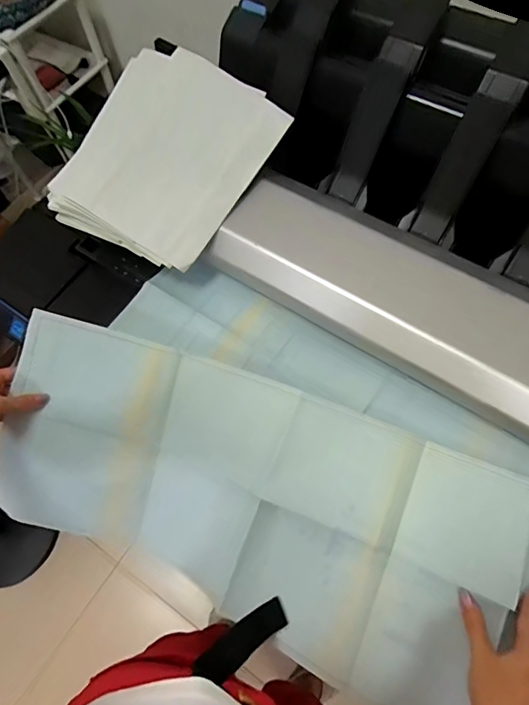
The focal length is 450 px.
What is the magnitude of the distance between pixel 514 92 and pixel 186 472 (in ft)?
2.242

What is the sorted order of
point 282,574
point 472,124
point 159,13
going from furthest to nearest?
point 159,13 → point 472,124 → point 282,574

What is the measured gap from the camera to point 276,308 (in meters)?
0.668

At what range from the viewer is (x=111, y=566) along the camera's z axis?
1395 mm

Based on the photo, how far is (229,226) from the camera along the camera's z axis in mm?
683

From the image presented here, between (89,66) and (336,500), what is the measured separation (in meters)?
1.383

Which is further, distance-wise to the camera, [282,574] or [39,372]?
[39,372]

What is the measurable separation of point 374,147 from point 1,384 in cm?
66.4

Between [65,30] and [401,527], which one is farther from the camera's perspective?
[65,30]

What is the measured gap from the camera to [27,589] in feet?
4.486

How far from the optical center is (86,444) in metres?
0.652

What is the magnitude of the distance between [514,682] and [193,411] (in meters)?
0.452

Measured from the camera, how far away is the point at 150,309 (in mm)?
707

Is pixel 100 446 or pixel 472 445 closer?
pixel 472 445

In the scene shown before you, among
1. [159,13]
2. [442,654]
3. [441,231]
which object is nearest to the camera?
[442,654]

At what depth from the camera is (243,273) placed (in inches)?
26.75

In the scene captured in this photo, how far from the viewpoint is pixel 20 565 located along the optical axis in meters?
1.376

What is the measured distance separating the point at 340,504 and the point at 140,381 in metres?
0.317

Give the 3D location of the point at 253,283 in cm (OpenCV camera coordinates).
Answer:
(-1.6, -10.4, 67.7)

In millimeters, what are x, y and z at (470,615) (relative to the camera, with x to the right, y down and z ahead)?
(224, 285, 489)

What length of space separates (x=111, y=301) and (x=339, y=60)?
1.725 ft

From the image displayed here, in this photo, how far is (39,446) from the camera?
2.128ft

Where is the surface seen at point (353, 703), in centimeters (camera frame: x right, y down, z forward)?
(22.8, 90.0, 115.3)
